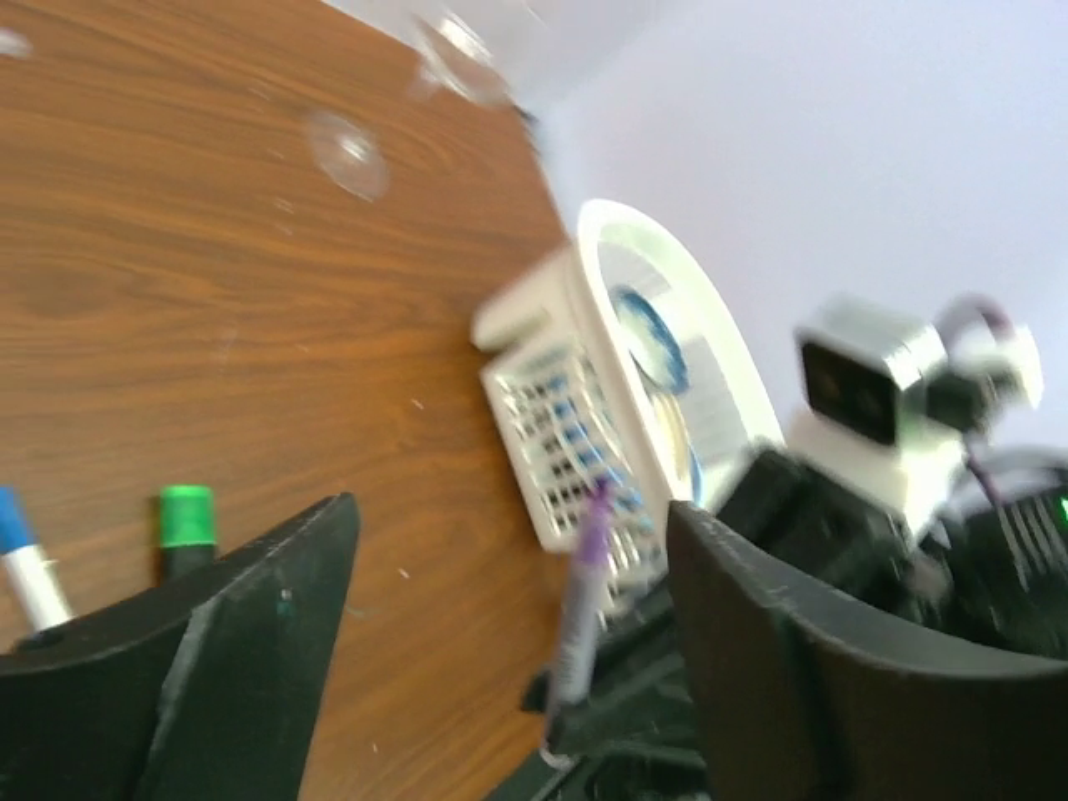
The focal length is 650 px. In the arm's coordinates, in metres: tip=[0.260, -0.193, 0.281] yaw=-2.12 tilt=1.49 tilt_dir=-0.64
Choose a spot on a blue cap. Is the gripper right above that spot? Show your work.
Blue cap: at (17, 534)
Spot straight below the gripper: (82, 685)
Gap right in the picture ≈ -0.050 m
Gap up in the picture ≈ 0.055 m
Picture right, in the arm's axes = (cos(yaw), sin(yaw)) = (cos(-2.12), sin(-2.12)) = (-0.522, -0.853)
Picture up, in the arm's axes = (-sin(yaw), cos(yaw)) = (0.853, -0.522)
Move = gap right × picture right + gap up × picture up = -0.050 × (-0.522, -0.853) + 0.055 × (0.853, -0.522) = (0.073, 0.014) m
Target = tip + move = (0.260, -0.193) + (0.073, 0.014) = (0.333, -0.179) m
Length of the move = √(0.073² + 0.014²) = 0.074 m
Lined up (within 0.02 m)? 0.074 ≥ 0.02, so no
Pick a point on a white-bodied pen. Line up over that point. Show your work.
White-bodied pen: at (42, 599)
Spot straight below the gripper: (82, 685)
Gap right in the picture ≈ -0.030 m
Gap up in the picture ≈ 0.031 m
Picture right, in the arm's axes = (cos(yaw), sin(yaw)) = (cos(-2.12), sin(-2.12)) = (-0.522, -0.853)
Picture up, in the arm's axes = (-sin(yaw), cos(yaw)) = (0.853, -0.522)
Move = gap right × picture right + gap up × picture up = -0.030 × (-0.522, -0.853) + 0.031 × (0.853, -0.522) = (0.042, 0.009) m
Target = tip + move = (0.260, -0.193) + (0.042, 0.009) = (0.302, -0.184) m
Length of the move = √(0.042² + 0.009²) = 0.043 m
Lined up before the move (within 0.02 m)? 0.043 ≥ 0.02, so no
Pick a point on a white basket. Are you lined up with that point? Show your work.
White basket: at (579, 421)
Spot straight below the gripper: (82, 685)
Gap right in the picture ≈ 0.255 m
Gap up in the picture ≈ 0.229 m
Picture right, in the arm's axes = (cos(yaw), sin(yaw)) = (cos(-2.12), sin(-2.12)) = (-0.522, -0.853)
Picture up, in the arm's axes = (-sin(yaw), cos(yaw)) = (0.853, -0.522)
Move = gap right × picture right + gap up × picture up = 0.255 × (-0.522, -0.853) + 0.229 × (0.853, -0.522) = (0.062, -0.337) m
Target = tip + move = (0.260, -0.193) + (0.062, -0.337) = (0.322, -0.530) m
Length of the move = √(0.062² + (-0.337)²) = 0.343 m
Lined up (within 0.02 m)? 0.343 ≥ 0.02, so no
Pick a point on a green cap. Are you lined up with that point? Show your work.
Green cap: at (187, 516)
Spot straight below the gripper: (82, 685)
Gap right in the picture ≈ 0.014 m
Gap up in the picture ≈ 0.084 m
Picture right, in the arm's axes = (cos(yaw), sin(yaw)) = (cos(-2.12), sin(-2.12)) = (-0.522, -0.853)
Picture up, in the arm's axes = (-sin(yaw), cos(yaw)) = (0.853, -0.522)
Move = gap right × picture right + gap up × picture up = 0.014 × (-0.522, -0.853) + 0.084 × (0.853, -0.522) = (0.064, -0.056) m
Target = tip + move = (0.260, -0.193) + (0.064, -0.056) = (0.324, -0.249) m
Length of the move = √(0.064² + (-0.056)²) = 0.085 m
Lined up (within 0.02 m)? 0.085 ≥ 0.02, so no
